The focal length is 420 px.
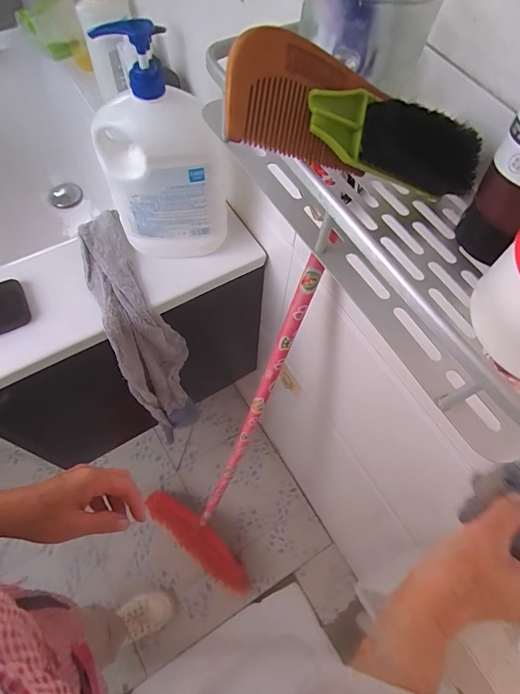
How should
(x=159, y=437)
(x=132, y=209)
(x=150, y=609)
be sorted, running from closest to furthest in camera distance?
(x=132, y=209) < (x=150, y=609) < (x=159, y=437)

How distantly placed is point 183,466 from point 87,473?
96.6cm

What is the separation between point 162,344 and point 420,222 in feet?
1.574

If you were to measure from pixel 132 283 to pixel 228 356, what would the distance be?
34.5cm

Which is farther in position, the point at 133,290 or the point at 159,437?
the point at 159,437

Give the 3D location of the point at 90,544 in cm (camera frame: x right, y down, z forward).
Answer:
(-50.9, 59.4, 124.9)

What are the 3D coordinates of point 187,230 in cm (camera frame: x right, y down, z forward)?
(-10.5, -16.8, 60.0)

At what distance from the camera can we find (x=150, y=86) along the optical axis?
440mm

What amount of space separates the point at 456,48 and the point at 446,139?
0.216 ft

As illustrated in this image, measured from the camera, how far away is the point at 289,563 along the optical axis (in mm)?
1240

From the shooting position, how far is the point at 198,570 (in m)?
1.228

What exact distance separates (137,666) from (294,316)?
1.157m

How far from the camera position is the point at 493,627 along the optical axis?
13.73 inches

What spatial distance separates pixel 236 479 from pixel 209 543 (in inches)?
8.38

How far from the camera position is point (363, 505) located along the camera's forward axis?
1.256 meters

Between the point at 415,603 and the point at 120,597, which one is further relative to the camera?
the point at 120,597

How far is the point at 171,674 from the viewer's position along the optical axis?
1.133 metres

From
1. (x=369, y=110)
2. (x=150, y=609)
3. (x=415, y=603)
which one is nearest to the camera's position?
(x=369, y=110)

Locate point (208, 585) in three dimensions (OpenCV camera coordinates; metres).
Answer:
(-0.152, 0.700, 1.220)

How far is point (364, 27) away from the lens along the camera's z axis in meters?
0.220

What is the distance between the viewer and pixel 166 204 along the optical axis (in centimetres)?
54.8

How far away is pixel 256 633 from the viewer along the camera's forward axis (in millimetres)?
1169
